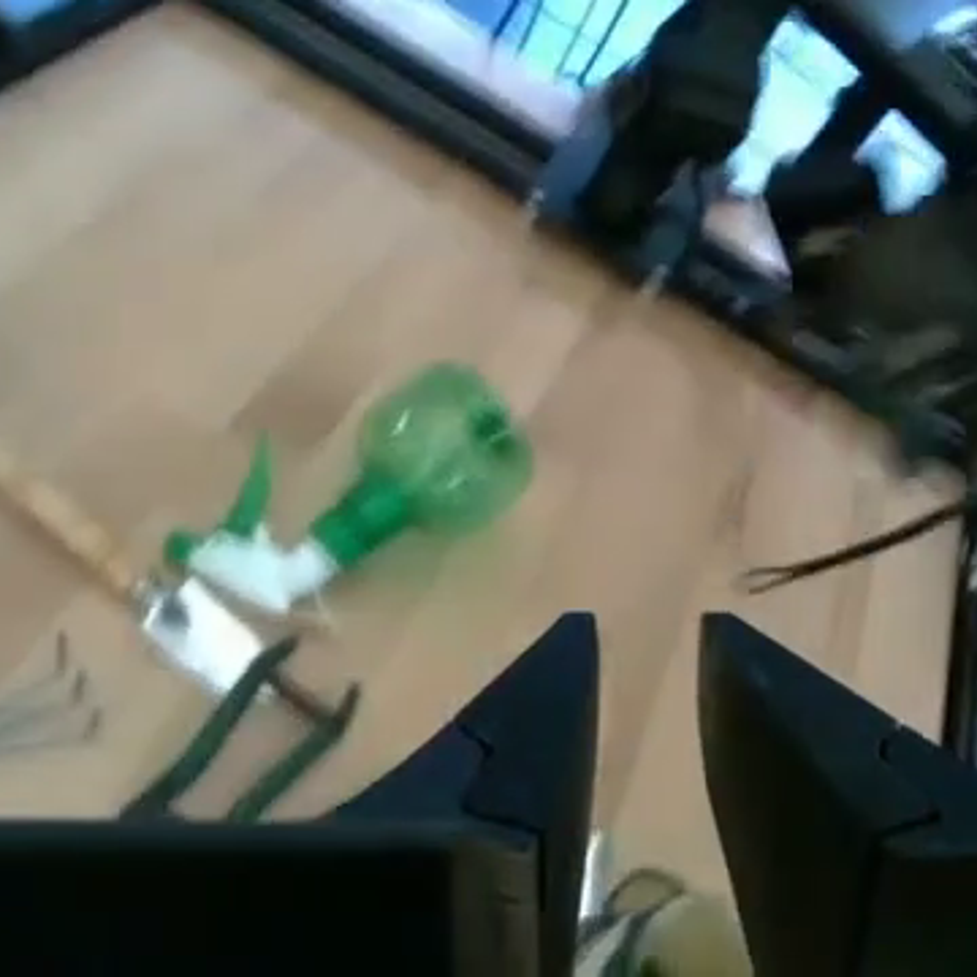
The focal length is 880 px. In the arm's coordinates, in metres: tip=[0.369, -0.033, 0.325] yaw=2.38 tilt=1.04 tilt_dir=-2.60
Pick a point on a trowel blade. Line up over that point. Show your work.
Trowel blade: pixel (194, 628)
Spot straight below the gripper: below the image
Error right in the image ≈ -0.056 m
Error up in the image ≈ 0.146 m
Image right, in the arm's axes = (cos(yaw), sin(yaw)) = (cos(2.38), sin(2.38)) = (-0.724, 0.690)
Image up, in the arm's axes = (-sin(yaw), cos(yaw)) = (-0.690, -0.724)
Move = error right × image right + error up × image up = -0.056 × (-0.724, 0.690) + 0.146 × (-0.690, -0.724) = (-0.060, -0.144) m
Goal = tip + move = (0.369, -0.033) + (-0.060, -0.144) = (0.309, -0.177) m
Distance to move = √((-0.060)² + (-0.144)²) = 0.156 m
Lined up to begin with (within 0.02 m)? 0.156 ≥ 0.02, so no
